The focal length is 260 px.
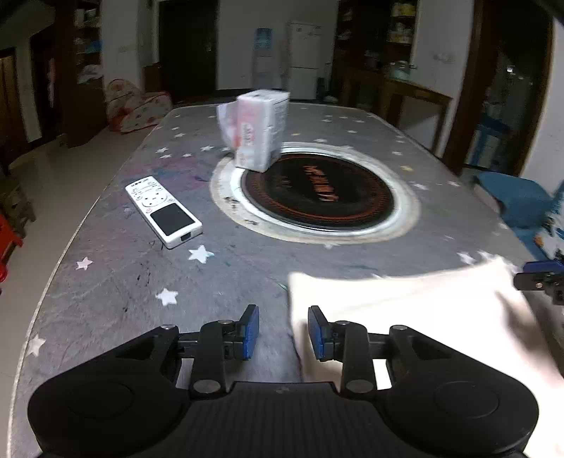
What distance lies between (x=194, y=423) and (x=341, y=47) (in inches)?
194.52

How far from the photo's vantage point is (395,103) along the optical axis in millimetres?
2525

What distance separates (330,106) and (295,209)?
26.69 inches

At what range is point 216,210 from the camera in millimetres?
312

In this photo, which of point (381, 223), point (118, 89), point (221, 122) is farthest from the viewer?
point (118, 89)

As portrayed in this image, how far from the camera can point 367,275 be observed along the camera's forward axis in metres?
0.247

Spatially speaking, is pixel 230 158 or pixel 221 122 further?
pixel 230 158

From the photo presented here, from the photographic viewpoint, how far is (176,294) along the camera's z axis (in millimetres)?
215

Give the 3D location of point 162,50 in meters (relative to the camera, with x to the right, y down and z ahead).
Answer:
(-2.002, -3.264, 3.067)

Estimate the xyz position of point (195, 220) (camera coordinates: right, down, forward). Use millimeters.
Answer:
(-96, -30, 272)

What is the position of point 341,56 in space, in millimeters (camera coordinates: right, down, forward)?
(975, -3262, 3501)

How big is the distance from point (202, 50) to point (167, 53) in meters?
0.599

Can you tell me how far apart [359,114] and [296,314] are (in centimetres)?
81.1

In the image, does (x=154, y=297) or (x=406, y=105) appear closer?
(x=154, y=297)

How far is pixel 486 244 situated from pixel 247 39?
15.503 feet

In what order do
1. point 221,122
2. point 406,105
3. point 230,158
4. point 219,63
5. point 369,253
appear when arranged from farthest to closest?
point 219,63, point 406,105, point 230,158, point 221,122, point 369,253

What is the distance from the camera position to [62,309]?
18.4 centimetres

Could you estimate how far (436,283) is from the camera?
232mm

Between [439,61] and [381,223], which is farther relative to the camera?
[439,61]

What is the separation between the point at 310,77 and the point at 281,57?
644 mm

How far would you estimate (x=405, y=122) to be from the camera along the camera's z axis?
98.49 inches

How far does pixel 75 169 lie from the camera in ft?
6.216

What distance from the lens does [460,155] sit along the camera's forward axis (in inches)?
79.41
